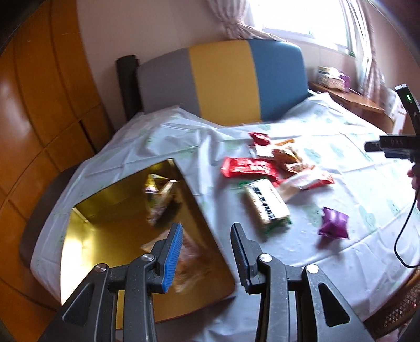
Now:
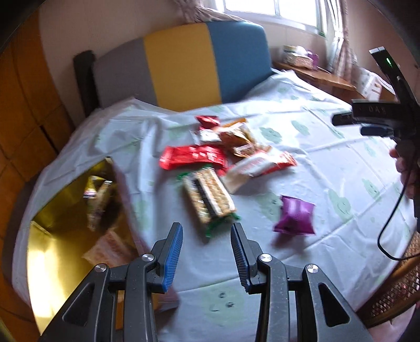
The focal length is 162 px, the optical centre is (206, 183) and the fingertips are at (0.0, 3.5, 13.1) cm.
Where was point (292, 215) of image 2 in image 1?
[333, 222]
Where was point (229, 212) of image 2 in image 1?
[285, 217]
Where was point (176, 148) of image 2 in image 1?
[235, 159]
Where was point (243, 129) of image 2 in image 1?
[292, 148]
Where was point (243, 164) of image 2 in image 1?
[294, 179]
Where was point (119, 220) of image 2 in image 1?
[180, 217]
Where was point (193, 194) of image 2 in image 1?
[254, 200]
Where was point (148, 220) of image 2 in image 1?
[210, 219]
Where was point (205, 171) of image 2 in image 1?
[263, 182]
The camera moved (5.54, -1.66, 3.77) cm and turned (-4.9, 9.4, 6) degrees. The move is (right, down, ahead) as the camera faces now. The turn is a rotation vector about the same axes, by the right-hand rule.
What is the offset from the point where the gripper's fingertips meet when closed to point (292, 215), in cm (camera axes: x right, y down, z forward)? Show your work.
Same point in image 1: (333, 222)
Lens distortion: too large to triangulate
Depth: about 17.3 cm
Right of the camera: about 10.4 cm
Down from the camera: about 3.8 cm
From the fingertips = (right, down, depth) - fingertips = (10.4, 3.8, 17.3) - (0.0, 3.5, 13.1) = (10.4, 0.3, 4.2) cm
Would closing now pinch that exact spot? no
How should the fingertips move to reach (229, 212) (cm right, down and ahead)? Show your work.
Same point in image 1: (285, 217)
Lens distortion: too large to triangulate
Depth: about 20.0 cm
Right of the camera = (x - centre x) * depth / focal length = (229 - 206) * 20.0 / 162 = 2.8 cm
Down from the camera = (y - centre y) * depth / focal length = (212 - 183) * 20.0 / 162 = 3.6 cm
From the fingertips = (right, down, depth) - fingertips = (2.8, 3.6, 20.0) - (0.0, 3.5, 13.1) = (2.8, 0.1, 6.9) cm
Would closing now pinch that exact spot? no
